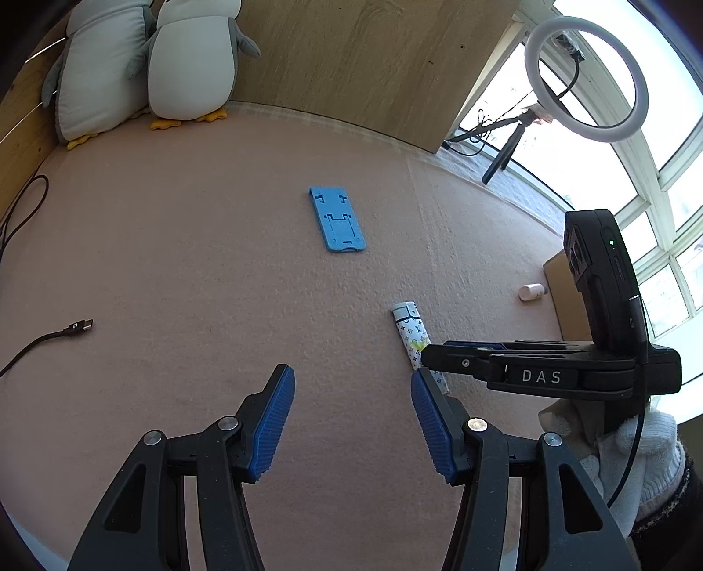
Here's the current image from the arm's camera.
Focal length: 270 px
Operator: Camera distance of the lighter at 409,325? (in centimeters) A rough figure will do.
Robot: About 21 cm.
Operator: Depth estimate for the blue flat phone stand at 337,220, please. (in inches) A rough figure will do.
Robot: About 10 in.
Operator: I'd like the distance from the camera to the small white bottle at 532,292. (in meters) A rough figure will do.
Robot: About 0.30 m.
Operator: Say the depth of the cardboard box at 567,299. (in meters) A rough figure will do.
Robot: About 0.32 m.
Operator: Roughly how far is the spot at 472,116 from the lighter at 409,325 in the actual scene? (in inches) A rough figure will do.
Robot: About 20 in.
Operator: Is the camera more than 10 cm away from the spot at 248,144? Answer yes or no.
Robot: Yes.
